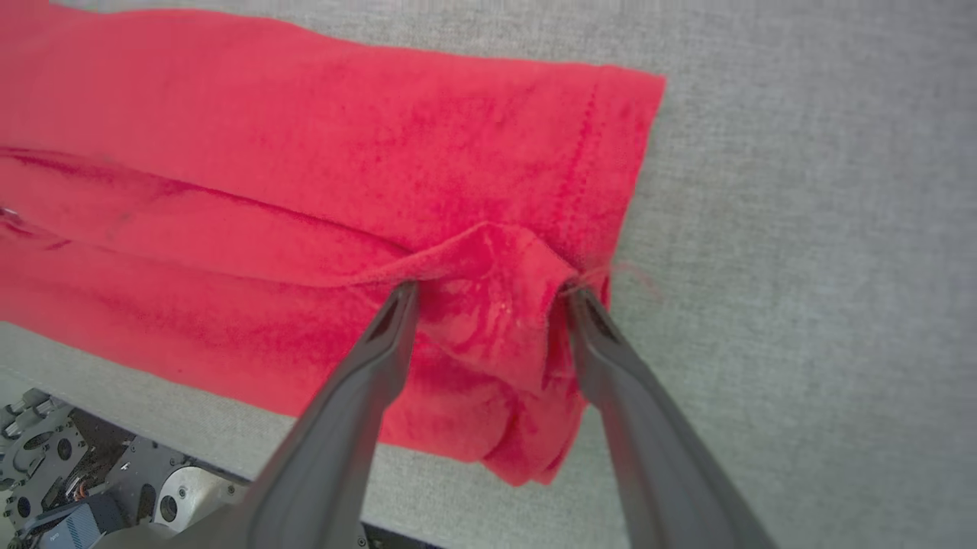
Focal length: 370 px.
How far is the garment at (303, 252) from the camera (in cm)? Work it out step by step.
True size ≈ 13.0 cm
Endpoints: (281, 412), (333, 38)
Apparent size = √((333 − 281)² + (412 − 38)²) = 378 px
Distance from the camera = focal length × true size / apparent size = 370 × 13.0 / 378 = 12.7 cm
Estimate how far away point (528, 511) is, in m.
0.124
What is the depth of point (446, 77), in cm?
10.6
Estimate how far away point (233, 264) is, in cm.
12.2
